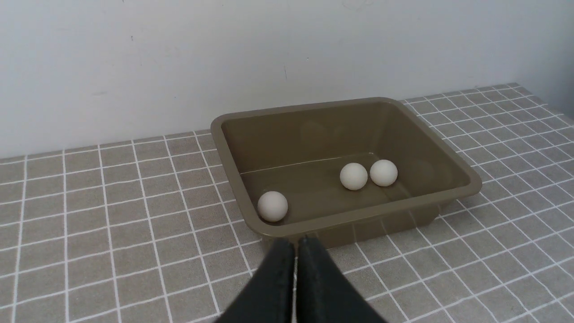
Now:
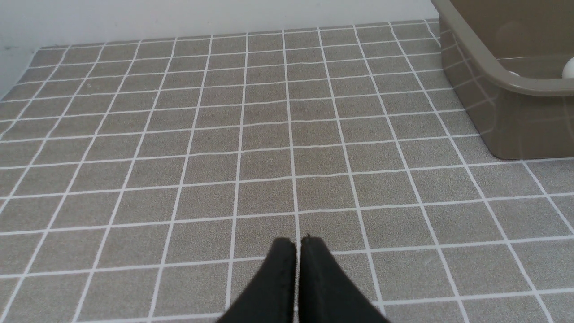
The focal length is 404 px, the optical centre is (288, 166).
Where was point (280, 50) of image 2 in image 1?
[97, 168]
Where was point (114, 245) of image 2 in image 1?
out of view
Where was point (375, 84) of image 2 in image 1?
[184, 199]
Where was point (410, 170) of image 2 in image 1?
[211, 283]
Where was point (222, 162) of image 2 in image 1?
[51, 305]
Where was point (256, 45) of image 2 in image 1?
[74, 165]
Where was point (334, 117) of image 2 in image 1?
[151, 240]
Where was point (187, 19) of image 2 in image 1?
out of view
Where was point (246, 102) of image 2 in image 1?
[69, 233]
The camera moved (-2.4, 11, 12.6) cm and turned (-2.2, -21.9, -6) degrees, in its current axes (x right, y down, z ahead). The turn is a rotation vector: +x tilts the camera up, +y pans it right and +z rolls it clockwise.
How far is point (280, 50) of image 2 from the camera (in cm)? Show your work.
Same point in image 1: (97, 168)
Lens distortion: small
Without the rotation = (97, 168) rotated by (2.2, 21.9, 6) degrees = (265, 142)
Parallax in y = 142 - 50 = 92 px
Pixels from centre = 142 - 166 = -24 px
Depth = (focal length * move down - pixels from centre * move ahead) / parallax = (404 * 11 - (-24) * 12.6) / 92 = (4444 - (-302.4)) / 92 = 4746.4 / 92 = 51.6 cm
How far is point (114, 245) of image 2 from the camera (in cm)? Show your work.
Same point in image 1: out of view, so can't triangulate
Depth: about 29.1 cm
